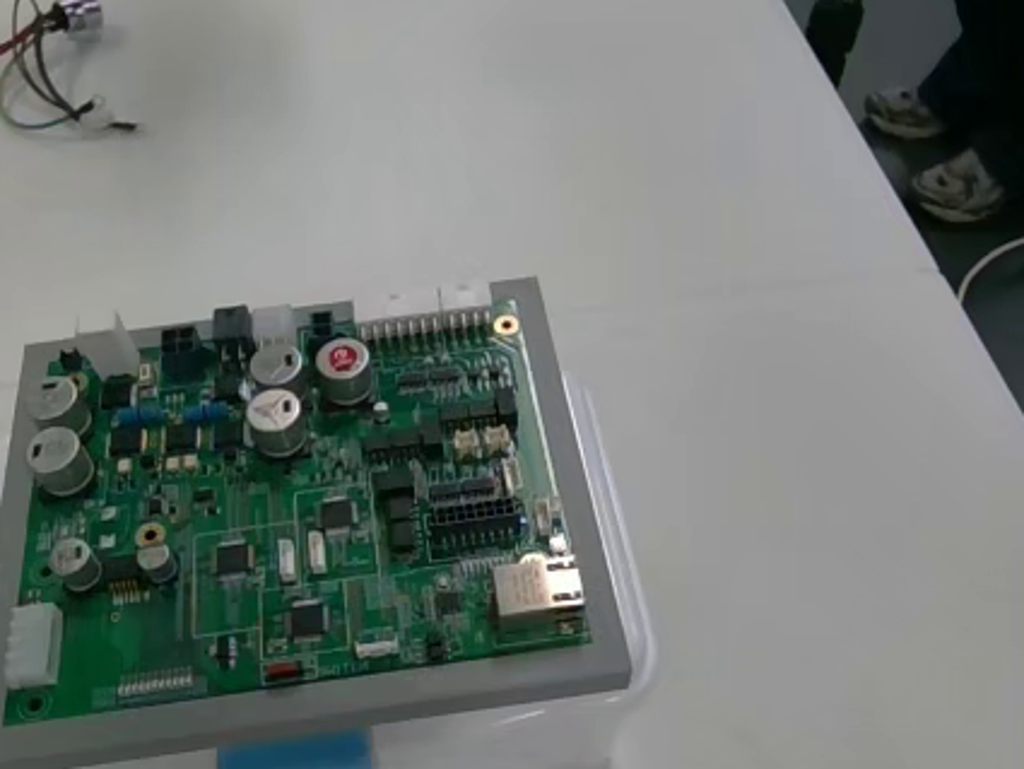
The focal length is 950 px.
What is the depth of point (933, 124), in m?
1.70
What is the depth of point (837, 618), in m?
0.43
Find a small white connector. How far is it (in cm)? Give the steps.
Location: (34, 640)
Edges: (33, 603), (33, 685)
Apparent size = 685 − 603 = 82 px
Actual size ≈ 2.5 cm
Depth = focal length × actual size / apparent size = 950 × 2.5 / 82 = 29.0 cm
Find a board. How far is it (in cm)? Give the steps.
Location: (444, 507)
Edges: (27, 530), (550, 456)
Apparent size = √((550 − 27)² + (530 − 456)²) = 528 px
Actual size ≈ 17.0 cm
Depth = focal length × actual size / apparent size = 950 × 17.0 / 528 = 30.6 cm
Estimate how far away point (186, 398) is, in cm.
33.1
